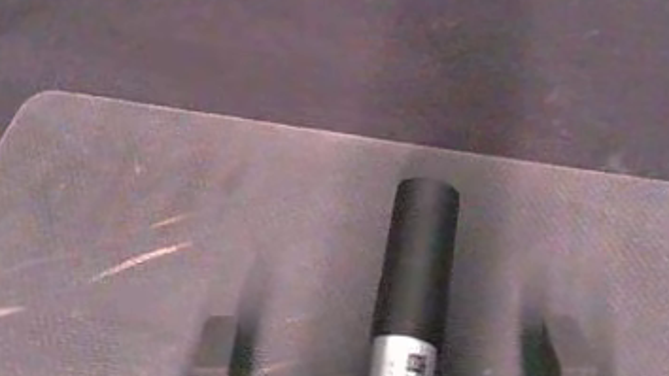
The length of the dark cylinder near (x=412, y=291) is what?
around 4.4 centimeters
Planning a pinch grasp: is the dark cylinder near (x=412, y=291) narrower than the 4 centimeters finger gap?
yep
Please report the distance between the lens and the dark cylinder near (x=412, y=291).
Around 19.2 centimeters.
